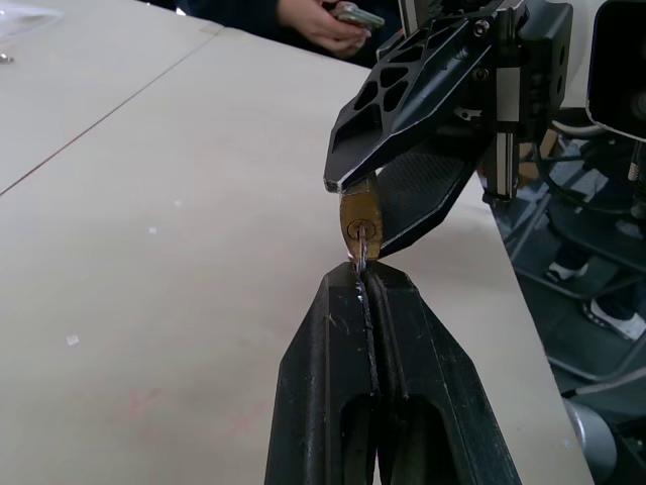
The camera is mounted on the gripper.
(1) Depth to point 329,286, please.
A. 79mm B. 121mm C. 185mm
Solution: A
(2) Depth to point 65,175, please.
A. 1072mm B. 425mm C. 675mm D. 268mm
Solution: D
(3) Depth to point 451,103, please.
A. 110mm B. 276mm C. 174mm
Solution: A
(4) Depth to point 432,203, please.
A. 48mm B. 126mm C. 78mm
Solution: B
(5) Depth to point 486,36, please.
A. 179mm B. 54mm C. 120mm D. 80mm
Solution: C
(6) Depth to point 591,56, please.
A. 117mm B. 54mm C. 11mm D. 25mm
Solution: A
